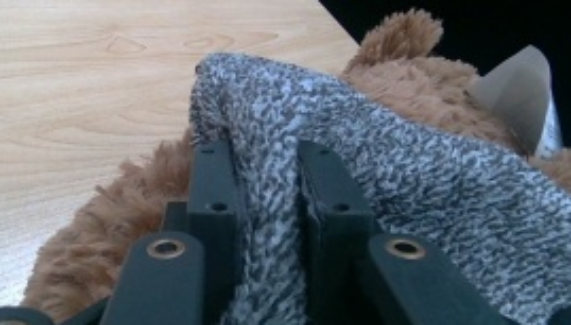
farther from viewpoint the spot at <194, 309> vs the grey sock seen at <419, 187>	The grey sock seen at <419, 187>.
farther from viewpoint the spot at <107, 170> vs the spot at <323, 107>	The spot at <107, 170>.
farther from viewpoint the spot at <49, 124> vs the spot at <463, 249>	The spot at <49, 124>.
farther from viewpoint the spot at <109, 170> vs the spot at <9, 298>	The spot at <109, 170>.
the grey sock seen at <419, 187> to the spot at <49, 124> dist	18.6 cm.
